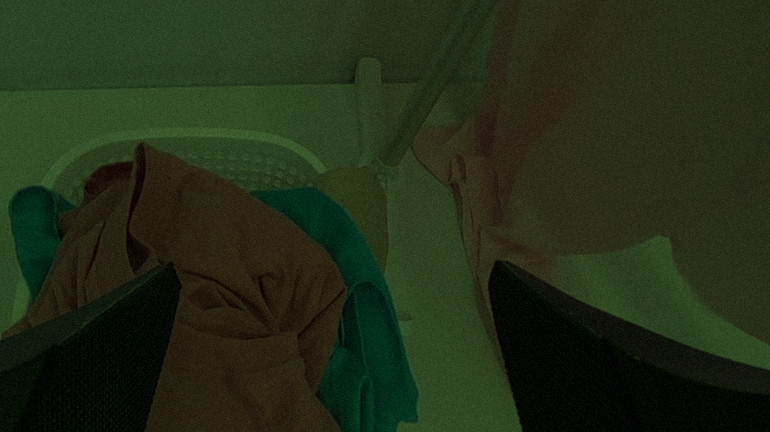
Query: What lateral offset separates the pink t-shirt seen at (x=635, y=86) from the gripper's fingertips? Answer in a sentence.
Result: To be in line with the pink t-shirt seen at (x=635, y=86), the fingertips should slide 219 millimetres right.
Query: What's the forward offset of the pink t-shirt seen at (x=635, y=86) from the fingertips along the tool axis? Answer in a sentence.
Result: Counting only the direction the gripper points, the pink t-shirt seen at (x=635, y=86) is ahead of the jaw tips by 233 millimetres.
